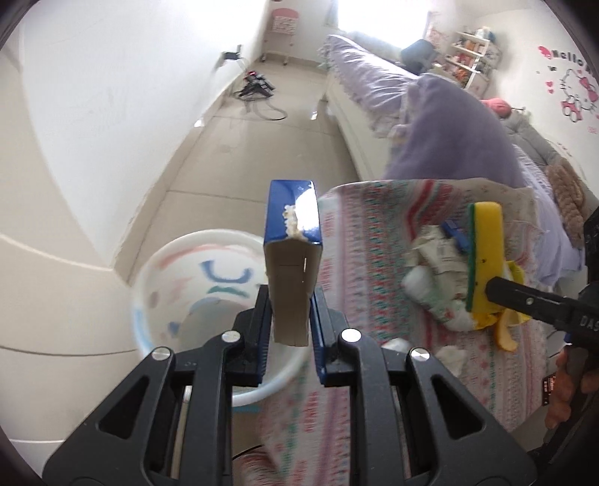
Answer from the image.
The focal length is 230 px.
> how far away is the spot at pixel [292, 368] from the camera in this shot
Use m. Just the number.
0.193
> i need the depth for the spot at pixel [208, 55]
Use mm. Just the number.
675
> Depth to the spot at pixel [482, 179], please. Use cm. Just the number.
25.2
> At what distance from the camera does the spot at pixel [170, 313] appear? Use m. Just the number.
0.267
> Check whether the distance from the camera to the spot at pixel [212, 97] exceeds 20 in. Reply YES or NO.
YES.
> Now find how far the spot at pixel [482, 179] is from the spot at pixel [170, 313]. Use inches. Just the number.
19.3
